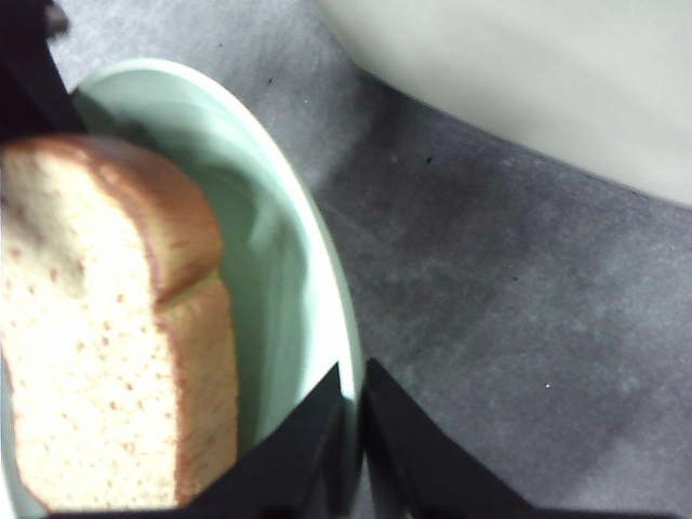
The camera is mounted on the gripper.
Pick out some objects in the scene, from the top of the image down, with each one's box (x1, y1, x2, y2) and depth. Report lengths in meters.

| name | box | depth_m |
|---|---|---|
| white object | [319, 0, 692, 207] | 0.152 |
| bread slice | [0, 135, 238, 510] | 0.121 |

